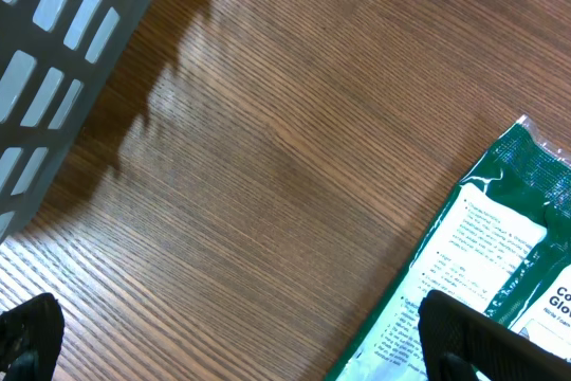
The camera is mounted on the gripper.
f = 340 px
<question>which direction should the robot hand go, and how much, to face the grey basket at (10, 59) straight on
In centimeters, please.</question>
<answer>8.5 centimetres left, then 6.1 centimetres up.</answer>
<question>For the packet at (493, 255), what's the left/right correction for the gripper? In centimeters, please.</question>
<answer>14.5 centimetres right.</answer>
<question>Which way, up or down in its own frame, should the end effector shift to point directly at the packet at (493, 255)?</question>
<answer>Down.</answer>
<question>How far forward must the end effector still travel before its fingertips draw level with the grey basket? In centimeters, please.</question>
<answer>6.2 centimetres.</answer>
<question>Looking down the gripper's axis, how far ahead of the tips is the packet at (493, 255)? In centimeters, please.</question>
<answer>8.9 centimetres.</answer>
